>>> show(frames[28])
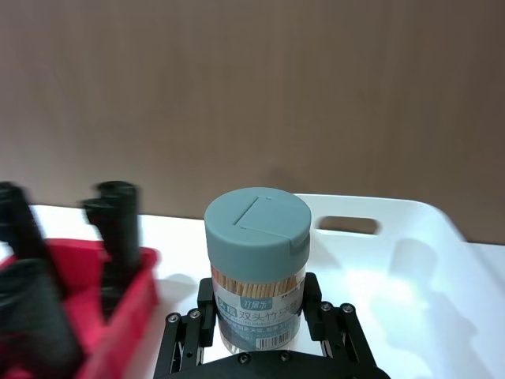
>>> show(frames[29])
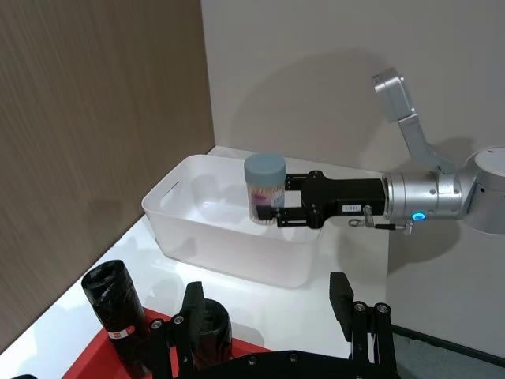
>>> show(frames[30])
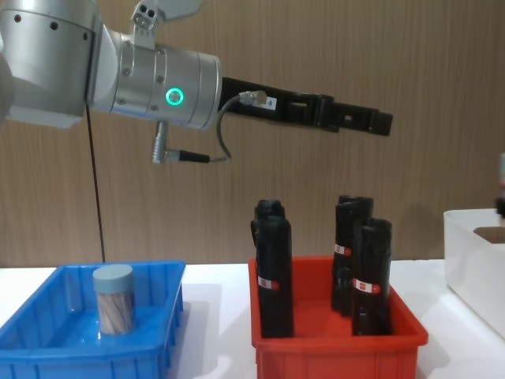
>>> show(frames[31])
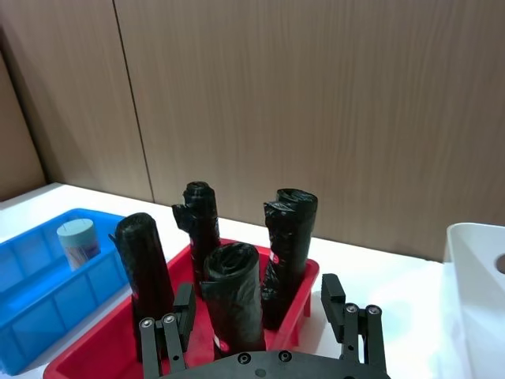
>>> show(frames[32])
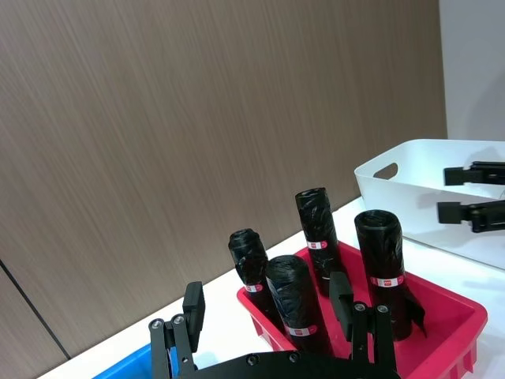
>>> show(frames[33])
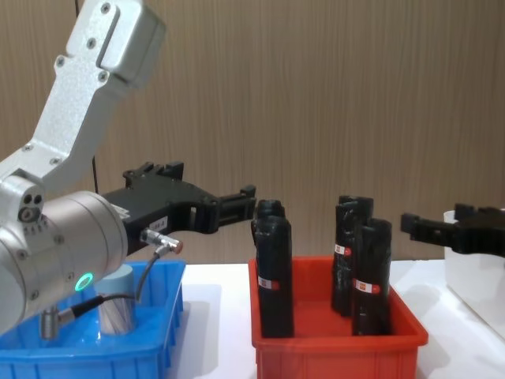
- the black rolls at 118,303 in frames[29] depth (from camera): 33 centimeters
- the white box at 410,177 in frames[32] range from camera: 67 centimeters
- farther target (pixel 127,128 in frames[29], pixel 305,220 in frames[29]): pixel 127,128 in frames[29]
